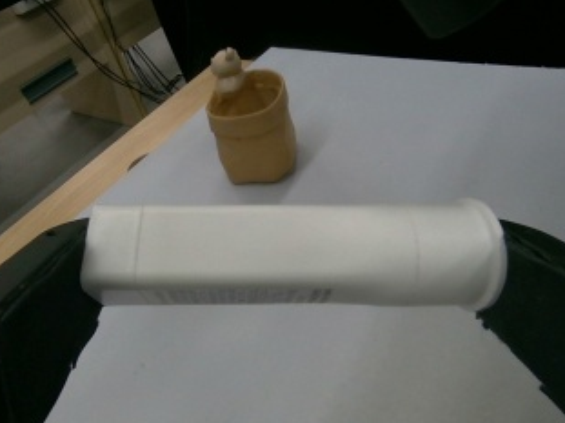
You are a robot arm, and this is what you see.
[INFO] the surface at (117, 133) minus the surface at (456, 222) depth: 1565 millimetres
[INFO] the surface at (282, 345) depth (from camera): 250 millimetres
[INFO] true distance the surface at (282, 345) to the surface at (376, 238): 186 millimetres
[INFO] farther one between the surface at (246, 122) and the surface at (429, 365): the surface at (246, 122)
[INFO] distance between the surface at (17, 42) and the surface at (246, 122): 1235 millimetres
